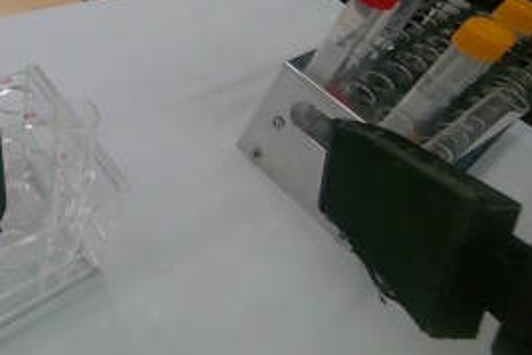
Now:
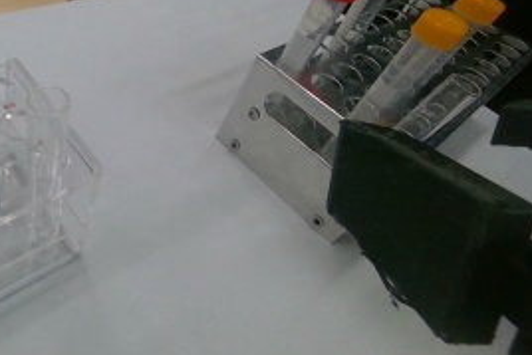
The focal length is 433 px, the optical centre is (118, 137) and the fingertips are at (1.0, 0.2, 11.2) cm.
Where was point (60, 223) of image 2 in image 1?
[80, 238]
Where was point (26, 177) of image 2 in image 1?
[47, 190]
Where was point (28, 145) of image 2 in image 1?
[50, 158]
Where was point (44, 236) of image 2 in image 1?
[62, 250]
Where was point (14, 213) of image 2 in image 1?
[37, 233]
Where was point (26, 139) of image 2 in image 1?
[47, 151]
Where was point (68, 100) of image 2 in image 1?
[97, 115]
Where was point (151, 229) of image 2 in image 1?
[172, 242]
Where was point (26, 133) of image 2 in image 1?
[48, 145]
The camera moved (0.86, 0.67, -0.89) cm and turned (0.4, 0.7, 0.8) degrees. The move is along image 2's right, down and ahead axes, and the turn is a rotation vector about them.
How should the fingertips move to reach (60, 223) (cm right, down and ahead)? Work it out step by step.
In image 1: (80, 238)
Lens distortion: small
With the camera's turn undone = (80, 238) rotated by (-0.4, -0.7, -0.8) degrees = (76, 242)
Disparity in y = 242 - 223 = 19 px
Pixels from centre = 242 - 137 = 105 px
Depth = (focal length · move down - pixels from centre · move ahead) / disparity = (433 · 0.67 - 105 · (-0.89)) / 19 = (290.11 - (-93.45)) / 19 = 383.56 / 19 = 20.2 cm
Right of the camera = (x - centre x) · depth / focal length = (60 - 118) · 20.2 / 433 = -2.7 cm
Down from the camera = (y - centre y) · depth / focal length = (223 - 137) · 20.2 / 433 = 4.0 cm
From the fingertips = (right, down, depth) - fingertips = (-2.7, 4.0, 20.2) - (1.0, 0.2, 11.2) = (-3.7, 3.8, 9.0) cm
Between the fingers? no
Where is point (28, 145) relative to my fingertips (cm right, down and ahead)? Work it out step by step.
In image 1: (50, 158)
Lens distortion: small
With the camera's turn undone = (50, 158) rotated by (-0.4, -0.7, -0.8) degrees = (45, 162)
Disparity in x = 45 - 28 = 17 px
Pixels from centre = 45 - 118 = -73 px
Depth = (focal length · move right - pixels from centre · move ahead) / disparity = (433 · 0.86 - (-73) · (-0.89)) / 17 = (372.38 - 64.97) / 17 = 307.41 / 17 = 18.1 cm
Right of the camera = (x - centre x) · depth / focal length = (28 - 118) · 18.1 / 433 = -3.8 cm
Down from the camera = (y - centre y) · depth / focal length = (145 - 137) · 18.1 / 433 = 0.3 cm
From the fingertips = (right, down, depth) - fingertips = (-3.8, 0.3, 18.1) - (1.0, 0.2, 11.2) = (-4.8, 0.1, 6.9) cm
Between the fingers? no
